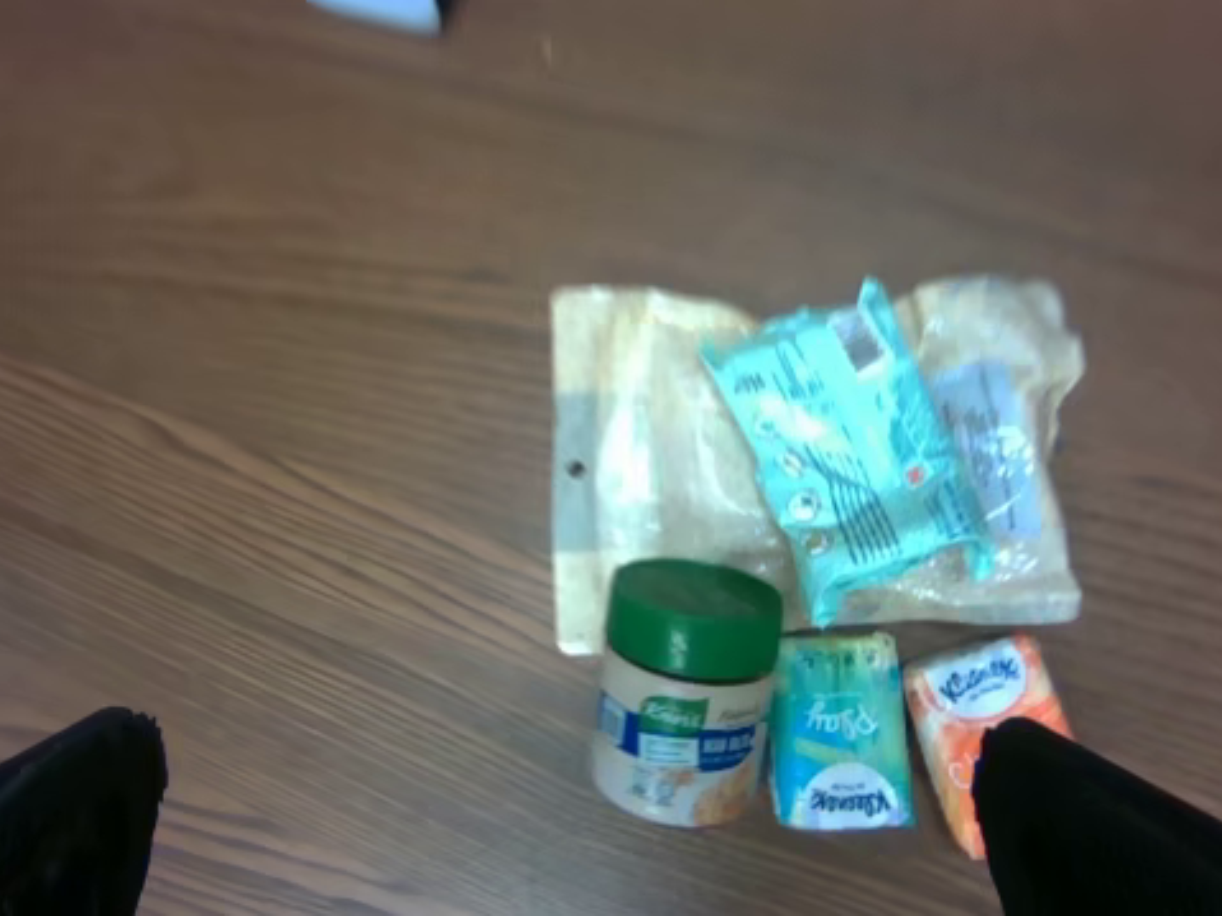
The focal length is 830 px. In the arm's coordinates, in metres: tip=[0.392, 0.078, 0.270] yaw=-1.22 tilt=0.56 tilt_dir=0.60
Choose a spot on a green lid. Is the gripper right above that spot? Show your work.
Green lid: pixel (697, 613)
Going straight down, the gripper lands at: (673, 616)
Gap right in the image ≈ 0.008 m
Gap up in the image ≈ 0.001 m
Image right, in the arm's axes = (cos(yaw), sin(yaw)) = (cos(-1.22), sin(-1.22)) = (0.344, -0.939)
Image up, in the arm's axes = (-sin(yaw), cos(yaw)) = (0.939, 0.344)
Move = gap right × image right + gap up × image up = 0.008 × (0.344, -0.939) + 0.001 × (0.939, 0.344) = (0.004, -0.007) m
New position = tip + move = (0.392, 0.078) + (0.004, -0.007) = (0.396, 0.071) m
Length of the move = √(0.004² + (-0.007)²) = 0.008 m
Lined up (within 0.02 m)? 0.008 < 0.02, so yes
